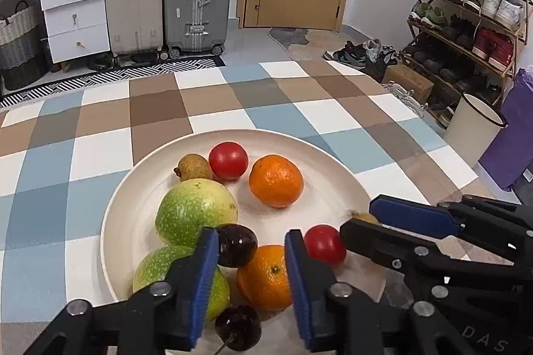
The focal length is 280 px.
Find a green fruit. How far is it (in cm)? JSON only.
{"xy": [194, 204], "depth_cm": 18.4}
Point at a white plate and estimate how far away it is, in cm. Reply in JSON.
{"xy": [332, 192], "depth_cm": 26.6}
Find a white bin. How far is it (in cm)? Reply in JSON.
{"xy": [476, 124], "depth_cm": 98.6}
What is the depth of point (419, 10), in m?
1.369
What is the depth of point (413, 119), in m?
0.414
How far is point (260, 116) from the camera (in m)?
0.366
